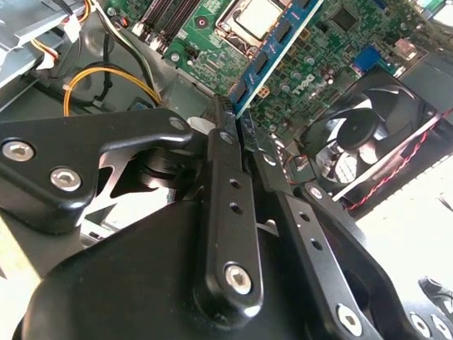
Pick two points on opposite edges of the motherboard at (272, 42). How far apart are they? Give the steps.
Real span ≈ 25.1 cm
Opposite edges: (145, 42), (448, 42)
Span in pixels = 448 - 145 = 303 px
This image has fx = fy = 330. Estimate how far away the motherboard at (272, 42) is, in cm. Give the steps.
Depth = focal length · real span / span in pixels = 330 · 25.1 / 303 = 27.3 cm
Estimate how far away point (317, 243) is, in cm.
8.6
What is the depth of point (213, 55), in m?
0.327
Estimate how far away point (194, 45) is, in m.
0.322
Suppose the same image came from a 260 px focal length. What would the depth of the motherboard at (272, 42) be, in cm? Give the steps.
Depth = focal length · real span / span in pixels = 260 · 25.1 / 303 = 21.5 cm
